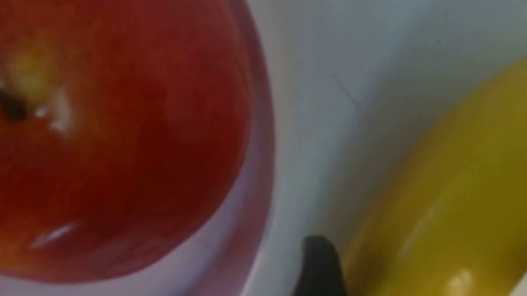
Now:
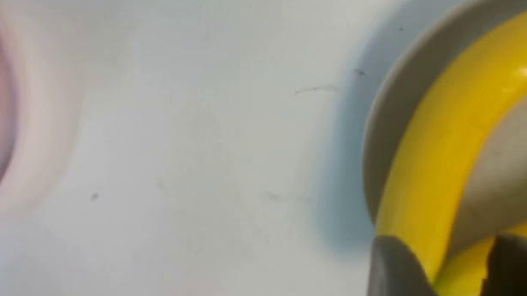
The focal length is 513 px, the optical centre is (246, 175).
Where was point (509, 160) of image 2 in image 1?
out of view
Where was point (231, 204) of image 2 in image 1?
out of view
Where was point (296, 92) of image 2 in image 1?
out of view
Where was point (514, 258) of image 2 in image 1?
on the gripper
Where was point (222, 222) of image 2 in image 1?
out of view
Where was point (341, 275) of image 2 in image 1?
out of view
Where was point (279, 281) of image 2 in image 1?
out of view
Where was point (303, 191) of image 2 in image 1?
out of view
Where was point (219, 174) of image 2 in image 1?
out of view
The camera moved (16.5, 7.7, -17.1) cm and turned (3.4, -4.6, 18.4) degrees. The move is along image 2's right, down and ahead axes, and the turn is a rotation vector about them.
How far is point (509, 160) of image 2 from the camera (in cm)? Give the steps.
Match in image 1: out of view, so can't triangulate
Estimated depth ≈ 28.7 cm
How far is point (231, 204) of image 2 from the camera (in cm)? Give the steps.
Match in image 1: out of view, so can't triangulate
Estimated depth ≈ 31.7 cm
